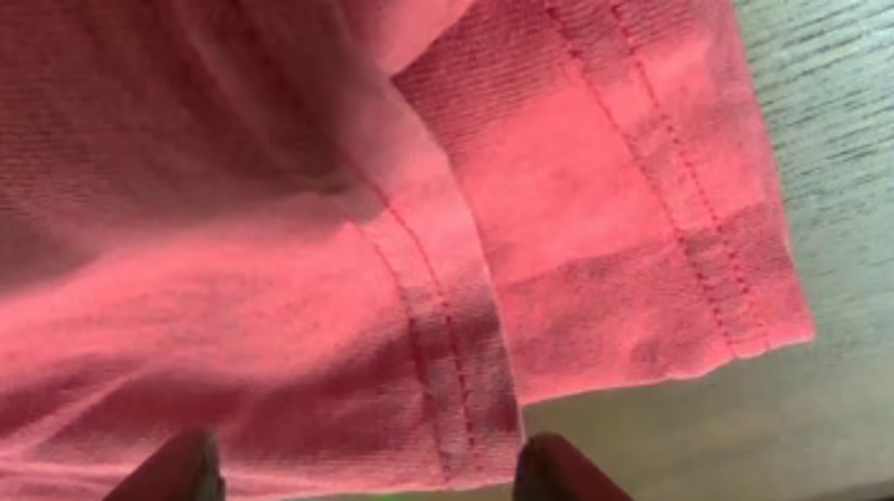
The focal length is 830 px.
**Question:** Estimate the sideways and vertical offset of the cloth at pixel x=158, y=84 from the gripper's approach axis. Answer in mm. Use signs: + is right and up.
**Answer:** -24, 40

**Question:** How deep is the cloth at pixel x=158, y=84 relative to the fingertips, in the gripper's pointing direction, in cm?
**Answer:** 1.9

